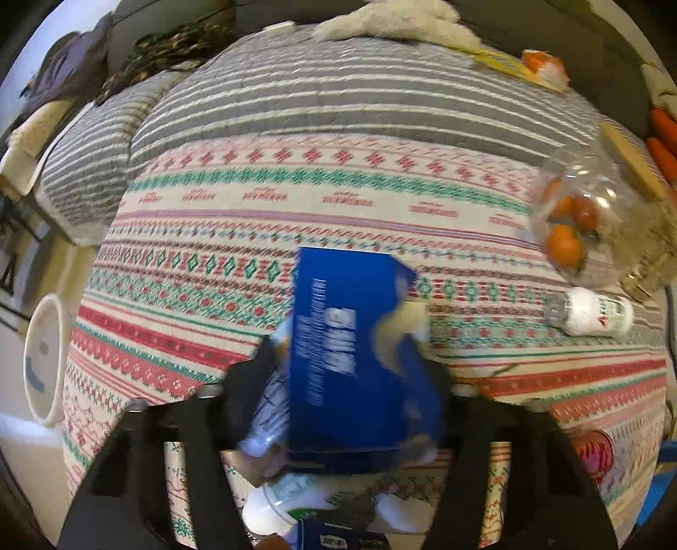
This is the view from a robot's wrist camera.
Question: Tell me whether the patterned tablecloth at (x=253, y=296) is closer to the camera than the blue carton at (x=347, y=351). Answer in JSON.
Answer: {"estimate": false}

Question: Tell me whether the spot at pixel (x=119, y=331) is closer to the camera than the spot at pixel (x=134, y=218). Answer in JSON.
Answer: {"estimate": true}

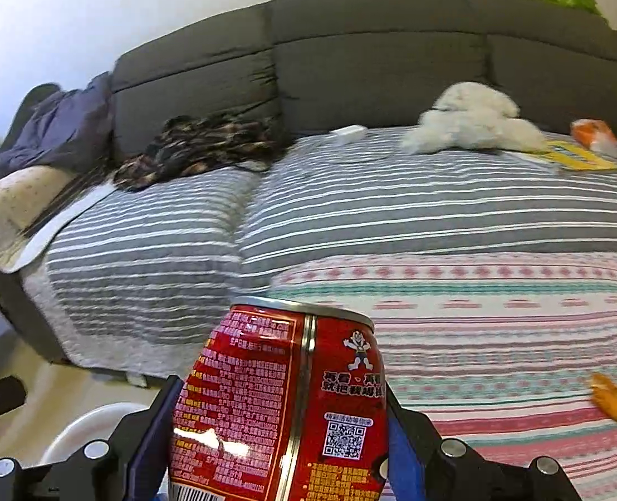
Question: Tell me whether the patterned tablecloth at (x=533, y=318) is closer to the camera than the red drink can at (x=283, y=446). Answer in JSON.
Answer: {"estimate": false}

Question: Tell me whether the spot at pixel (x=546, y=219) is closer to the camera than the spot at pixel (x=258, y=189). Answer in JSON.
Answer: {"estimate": true}

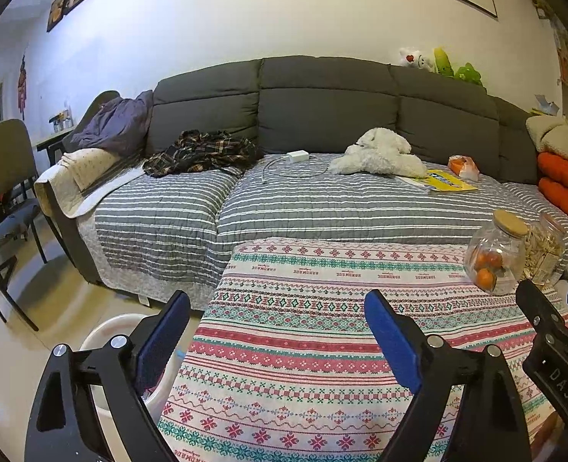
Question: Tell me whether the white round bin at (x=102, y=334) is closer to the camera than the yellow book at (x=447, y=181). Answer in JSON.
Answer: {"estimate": true}

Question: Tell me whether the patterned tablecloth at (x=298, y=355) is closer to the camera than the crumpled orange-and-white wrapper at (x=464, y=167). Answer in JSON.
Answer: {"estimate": true}

